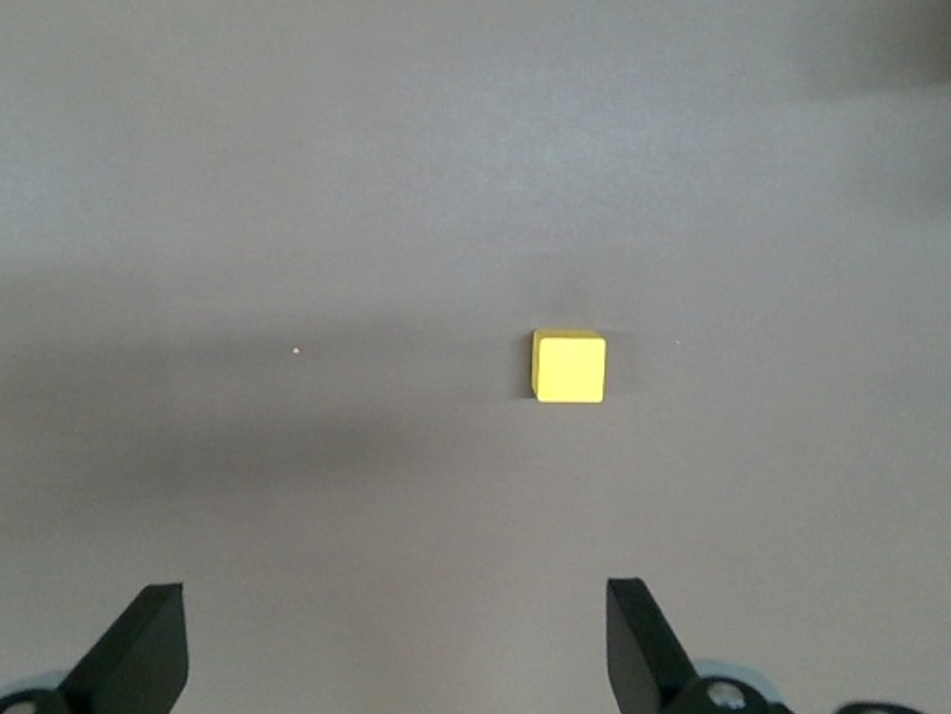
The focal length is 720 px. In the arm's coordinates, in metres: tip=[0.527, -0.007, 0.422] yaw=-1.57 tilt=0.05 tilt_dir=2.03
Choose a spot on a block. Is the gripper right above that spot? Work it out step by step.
Block: pixel (570, 368)
Spot straight below the gripper: (451, 332)
Offset right in the picture ≈ 0.092 m
Offset up in the picture ≈ -0.022 m
Picture right, in the arm's axes = (cos(yaw), sin(yaw)) = (cos(-1.57), sin(-1.57)) = (0.001, -1.000)
Picture up, in the arm's axes = (-sin(yaw), cos(yaw)) = (1.000, 0.001)
Move = offset right × picture right + offset up × picture up = 0.092 × (0.001, -1.000) + (-0.022) × (1.000, 0.001) = (-0.022, -0.092) m
New position = tip + move = (0.527, -0.007) + (-0.022, -0.092) = (0.505, -0.099) m
Length of the move = √((-0.022)² + (-0.092)²) = 0.095 m
Lined up (within 0.02 m)? 0.095 ≥ 0.02, so no
